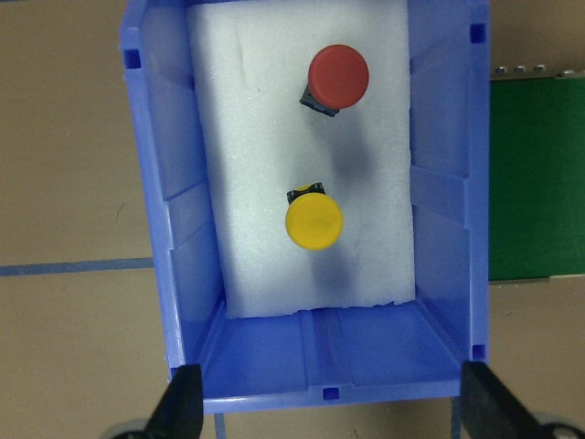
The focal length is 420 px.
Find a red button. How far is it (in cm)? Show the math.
Location: (338, 70)
Endpoints: (324, 104), (352, 48)
Apparent size = sqrt((352 - 324)^2 + (104 - 48)^2) = 63 px
True size: about 3.7 cm
Distance from the camera = focal length * true size / apparent size = 420 * 3.7 / 63 = 24.7 cm
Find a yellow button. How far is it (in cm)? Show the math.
Location: (313, 215)
Endpoints: (285, 221), (343, 221)
Apparent size = 343 - 285 = 58 px
True size: about 3.8 cm
Distance from the camera = focal length * true size / apparent size = 420 * 3.8 / 58 = 27.5 cm
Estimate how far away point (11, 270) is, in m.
0.39
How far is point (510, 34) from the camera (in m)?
0.36
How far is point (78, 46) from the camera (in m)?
0.35
